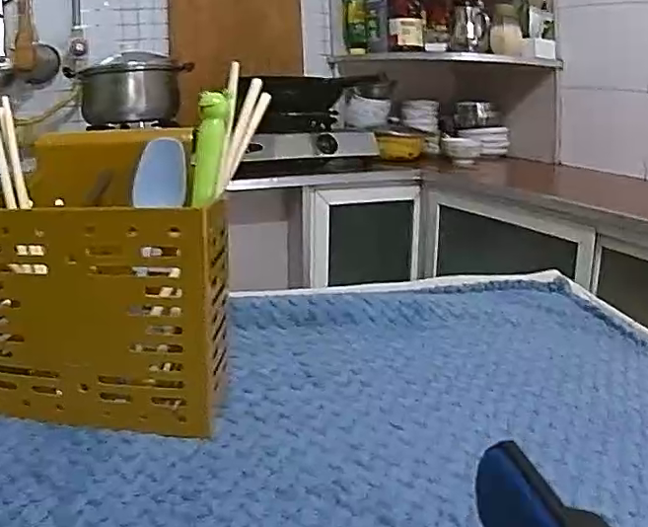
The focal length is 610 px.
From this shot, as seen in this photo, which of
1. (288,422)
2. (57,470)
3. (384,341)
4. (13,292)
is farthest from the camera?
(384,341)

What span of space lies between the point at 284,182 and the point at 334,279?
0.932ft

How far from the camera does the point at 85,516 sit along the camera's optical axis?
0.813 feet

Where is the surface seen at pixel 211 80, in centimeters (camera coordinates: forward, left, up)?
(176.4, 33.0, 55.7)

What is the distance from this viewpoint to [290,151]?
141.6 cm

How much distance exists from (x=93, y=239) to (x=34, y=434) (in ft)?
0.395

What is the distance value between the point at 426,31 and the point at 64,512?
6.001 feet

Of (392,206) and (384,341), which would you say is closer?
(384,341)

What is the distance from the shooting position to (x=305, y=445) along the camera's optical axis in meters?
0.324

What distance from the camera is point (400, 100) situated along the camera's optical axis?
2.057 meters

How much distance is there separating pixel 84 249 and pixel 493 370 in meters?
0.290

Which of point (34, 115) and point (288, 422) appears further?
point (34, 115)

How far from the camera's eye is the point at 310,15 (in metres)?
1.893

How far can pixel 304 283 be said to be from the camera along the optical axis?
4.746 ft

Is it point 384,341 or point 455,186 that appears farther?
point 455,186

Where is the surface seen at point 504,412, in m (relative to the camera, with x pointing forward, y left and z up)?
(0.363, -0.116, -0.092)

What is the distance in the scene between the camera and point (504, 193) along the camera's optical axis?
1.243 m

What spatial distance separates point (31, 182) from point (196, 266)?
0.491 feet

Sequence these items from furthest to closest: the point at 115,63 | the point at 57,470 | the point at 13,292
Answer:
the point at 115,63, the point at 13,292, the point at 57,470

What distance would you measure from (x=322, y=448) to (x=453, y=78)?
202.9 cm

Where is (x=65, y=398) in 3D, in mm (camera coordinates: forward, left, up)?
(321, 147, -78)

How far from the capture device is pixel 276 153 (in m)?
1.398

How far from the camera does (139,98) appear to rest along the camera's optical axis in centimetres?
132.6
